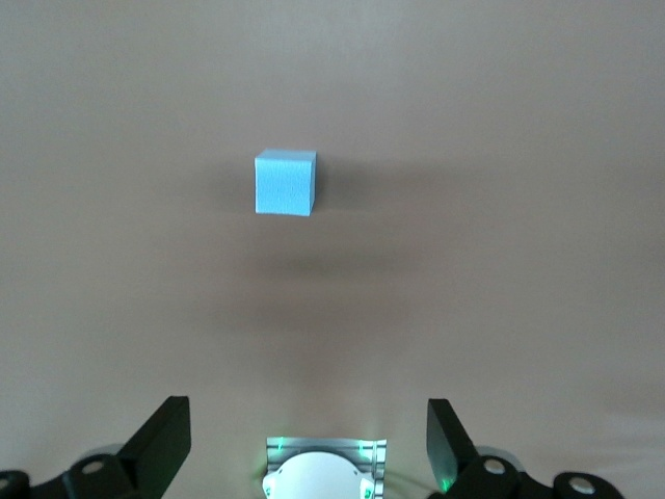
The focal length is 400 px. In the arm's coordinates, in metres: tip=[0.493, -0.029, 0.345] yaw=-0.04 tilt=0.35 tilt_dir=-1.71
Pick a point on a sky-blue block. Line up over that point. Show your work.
Sky-blue block: at (285, 172)
Where the gripper would land: (335, 183)
Error right in the picture ≈ -0.046 m
Error up in the picture ≈ 0.032 m
Picture right, in the arm's axes = (cos(yaw), sin(yaw)) = (cos(-0.04), sin(-0.04)) = (0.999, -0.040)
Picture up, in the arm's axes = (-sin(yaw), cos(yaw)) = (0.040, 0.999)
Move = error right × picture right + error up × picture up = -0.046 × (0.999, -0.040) + 0.032 × (0.040, 0.999) = (-0.045, 0.034) m
Goal = tip + move = (0.493, -0.029) + (-0.045, 0.034) = (0.448, 0.005) m
Length of the move = √((-0.045)² + 0.034²) = 0.056 m
Already lined up (within 0.02 m)? 0.056 ≥ 0.02, so no
